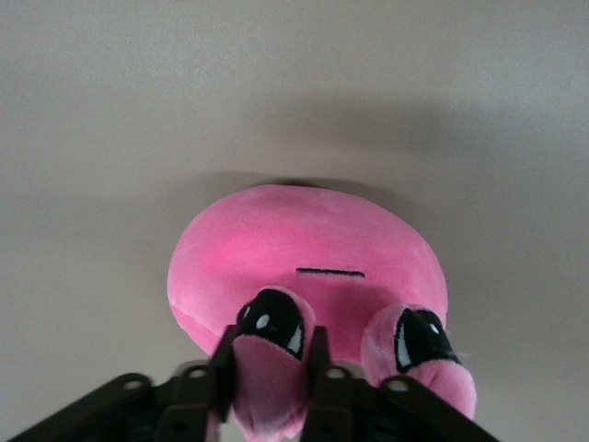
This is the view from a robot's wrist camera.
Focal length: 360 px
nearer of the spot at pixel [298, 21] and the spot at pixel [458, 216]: The spot at pixel [298, 21]
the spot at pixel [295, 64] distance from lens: 261 millimetres
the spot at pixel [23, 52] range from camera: 255 millimetres
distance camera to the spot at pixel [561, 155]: 288 millimetres
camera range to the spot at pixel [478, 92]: 270 millimetres
